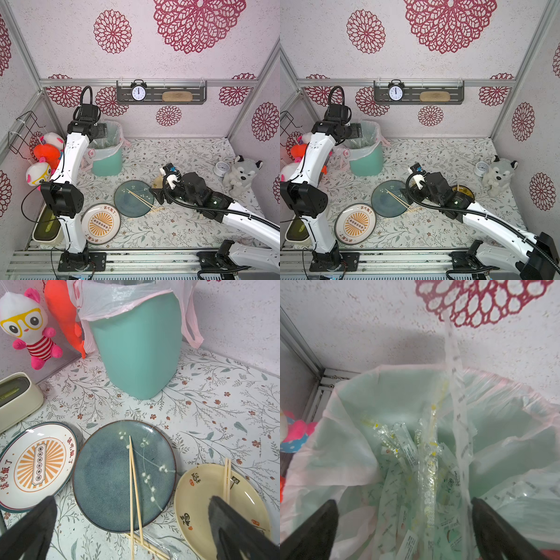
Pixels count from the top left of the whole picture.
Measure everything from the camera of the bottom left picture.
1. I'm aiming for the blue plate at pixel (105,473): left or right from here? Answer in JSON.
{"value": "left"}
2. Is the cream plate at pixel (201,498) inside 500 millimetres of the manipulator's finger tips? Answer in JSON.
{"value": true}
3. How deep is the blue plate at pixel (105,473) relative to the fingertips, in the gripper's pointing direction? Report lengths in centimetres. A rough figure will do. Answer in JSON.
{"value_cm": 19}
